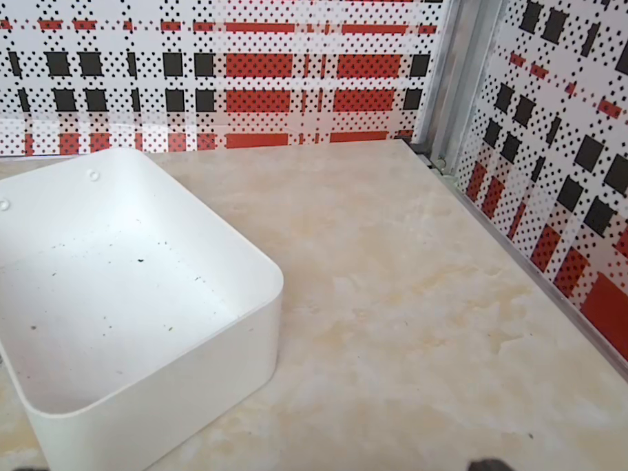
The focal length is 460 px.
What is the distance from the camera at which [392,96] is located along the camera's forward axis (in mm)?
524

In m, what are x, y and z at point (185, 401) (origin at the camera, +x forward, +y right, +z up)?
(0.203, -0.059, -0.070)

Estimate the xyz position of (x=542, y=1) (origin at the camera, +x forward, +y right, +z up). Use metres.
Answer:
(0.419, 0.188, 0.184)

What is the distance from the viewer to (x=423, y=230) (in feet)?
1.273

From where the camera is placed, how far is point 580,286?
404 millimetres

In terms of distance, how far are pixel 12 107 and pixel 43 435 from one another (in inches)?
15.20

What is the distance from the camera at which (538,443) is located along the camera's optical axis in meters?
0.249

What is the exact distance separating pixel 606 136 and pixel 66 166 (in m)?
0.389

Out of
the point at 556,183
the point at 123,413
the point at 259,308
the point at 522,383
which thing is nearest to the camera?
the point at 123,413

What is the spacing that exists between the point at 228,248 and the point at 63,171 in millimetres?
131

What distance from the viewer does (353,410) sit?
0.247m

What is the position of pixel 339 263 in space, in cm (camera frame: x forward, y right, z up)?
(34.2, 1.6, -1.9)

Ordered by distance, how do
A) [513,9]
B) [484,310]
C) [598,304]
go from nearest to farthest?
[484,310] < [598,304] < [513,9]

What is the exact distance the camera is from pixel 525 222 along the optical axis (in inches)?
18.02

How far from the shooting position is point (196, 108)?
0.479 metres

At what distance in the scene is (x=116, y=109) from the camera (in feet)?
1.506

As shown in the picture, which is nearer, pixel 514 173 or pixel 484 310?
pixel 484 310

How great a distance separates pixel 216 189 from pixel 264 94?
0.442 feet

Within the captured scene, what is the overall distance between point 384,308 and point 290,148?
22.3 cm

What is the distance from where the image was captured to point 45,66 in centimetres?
42.1

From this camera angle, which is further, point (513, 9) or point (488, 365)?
point (513, 9)

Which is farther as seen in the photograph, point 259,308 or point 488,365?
point 488,365

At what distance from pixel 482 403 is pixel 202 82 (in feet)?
1.216
